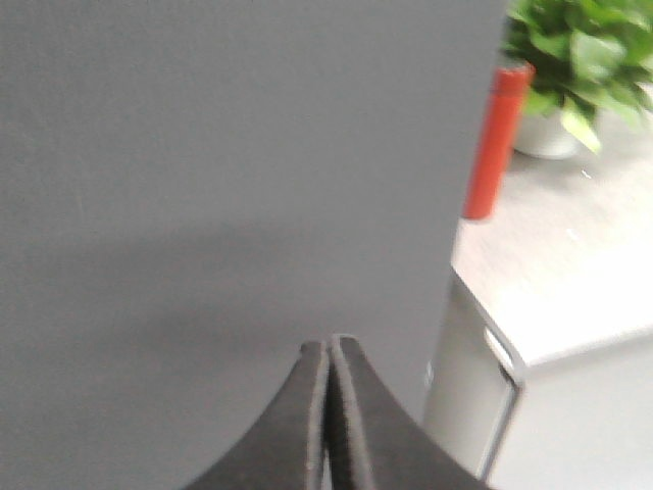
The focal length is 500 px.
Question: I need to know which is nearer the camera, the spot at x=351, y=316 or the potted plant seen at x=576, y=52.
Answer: The spot at x=351, y=316 is closer to the camera.

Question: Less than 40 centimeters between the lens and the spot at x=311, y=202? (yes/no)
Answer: Yes

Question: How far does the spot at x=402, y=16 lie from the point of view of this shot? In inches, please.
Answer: Close to 10.2 inches.

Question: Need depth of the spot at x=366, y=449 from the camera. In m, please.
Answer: The spot at x=366, y=449 sits about 0.071 meters away.

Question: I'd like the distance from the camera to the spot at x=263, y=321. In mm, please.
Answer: Close to 331 millimeters.

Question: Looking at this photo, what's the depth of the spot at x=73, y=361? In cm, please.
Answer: About 29.5 centimeters.

